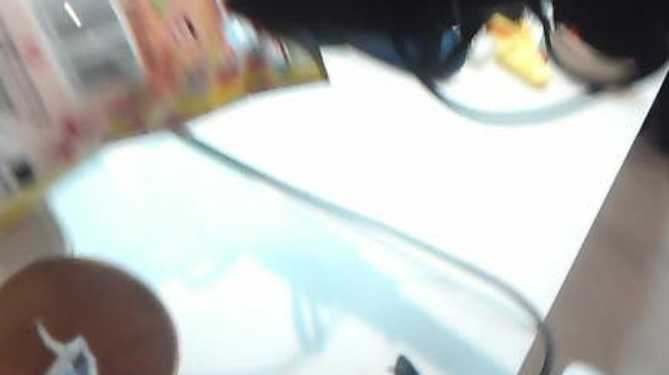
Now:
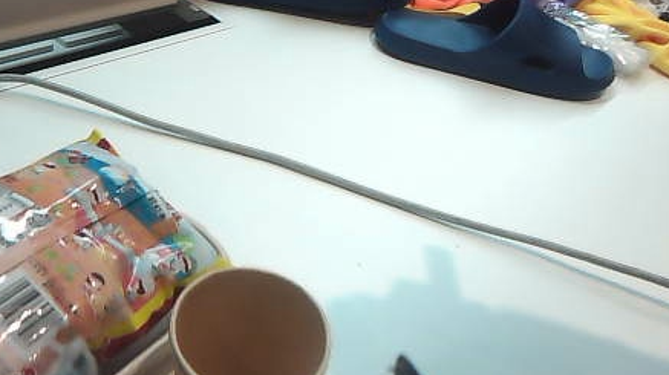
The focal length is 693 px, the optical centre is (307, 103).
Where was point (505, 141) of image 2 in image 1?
[362, 115]
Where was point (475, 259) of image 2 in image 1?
[322, 241]
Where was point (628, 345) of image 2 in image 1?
[456, 343]
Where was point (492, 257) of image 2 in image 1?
[339, 241]
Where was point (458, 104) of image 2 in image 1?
hidden
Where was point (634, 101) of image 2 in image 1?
[478, 91]
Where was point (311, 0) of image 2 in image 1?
out of view
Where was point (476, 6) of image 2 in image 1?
out of view
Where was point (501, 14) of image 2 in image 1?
out of view
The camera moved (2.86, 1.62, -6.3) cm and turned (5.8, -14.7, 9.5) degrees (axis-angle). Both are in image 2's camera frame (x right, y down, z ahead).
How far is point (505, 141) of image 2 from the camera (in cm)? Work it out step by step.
In image 1: (362, 115)
Lens distortion: small
Without the rotation = (362, 115) rotated by (-5.8, 14.7, -9.5) degrees = (557, 163)
Shift in x = 557 - 505 = 52 px
Pixels from centre = 557 - 307 = 250 px
Depth = (focal length · move right - pixels from centre · move ahead) / shift = (693 · 2.86 - 250 · (-6.3)) / 52 = (1981.98 - (-1575)) / 52 = 3556.98 / 52 = 68.4 cm
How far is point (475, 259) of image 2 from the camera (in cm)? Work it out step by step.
In image 1: (322, 241)
Lens distortion: small
Without the rotation = (322, 241) rotated by (-5.8, 14.7, -9.5) degrees = (538, 304)
Shift in x = 538 - 475 = 63 px
Pixels from centre = 538 - 307 = 231 px
Depth = (focal length · move right - pixels from centre · move ahead) / shift = (693 · 2.86 - 231 · (-6.3)) / 63 = (1981.98 - (-1455.3)) / 63 = 3437.28 / 63 = 54.6 cm
